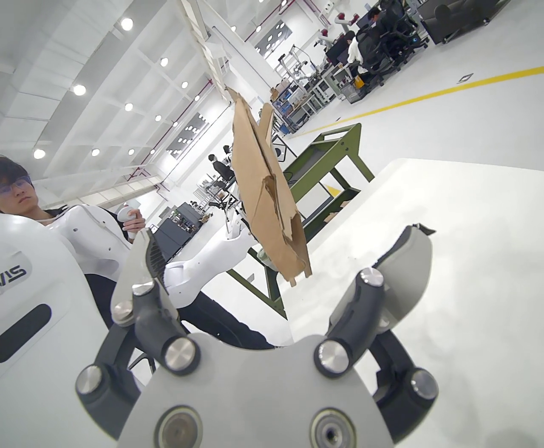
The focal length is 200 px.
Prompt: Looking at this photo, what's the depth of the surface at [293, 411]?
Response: Roughly 0.048 meters.

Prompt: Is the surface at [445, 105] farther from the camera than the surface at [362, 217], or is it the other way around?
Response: The surface at [445, 105].

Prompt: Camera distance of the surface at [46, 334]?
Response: Roughly 0.207 meters.

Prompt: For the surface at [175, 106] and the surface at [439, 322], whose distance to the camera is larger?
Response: The surface at [175, 106].

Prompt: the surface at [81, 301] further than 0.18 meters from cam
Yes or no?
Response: Yes.

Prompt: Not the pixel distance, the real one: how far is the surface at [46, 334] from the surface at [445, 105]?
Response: Roughly 2.801 meters.

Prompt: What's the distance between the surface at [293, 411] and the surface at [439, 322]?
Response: Roughly 0.391 meters.

